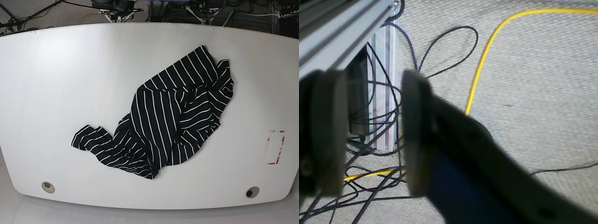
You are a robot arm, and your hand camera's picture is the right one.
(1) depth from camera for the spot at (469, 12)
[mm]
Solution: 677 millimetres.
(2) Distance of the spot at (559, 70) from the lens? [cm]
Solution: 74.6 centimetres.
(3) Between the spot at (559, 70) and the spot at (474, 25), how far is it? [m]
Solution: 0.217 metres.
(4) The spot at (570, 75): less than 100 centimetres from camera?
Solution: Yep.
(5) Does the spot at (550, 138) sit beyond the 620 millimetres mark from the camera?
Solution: Yep.
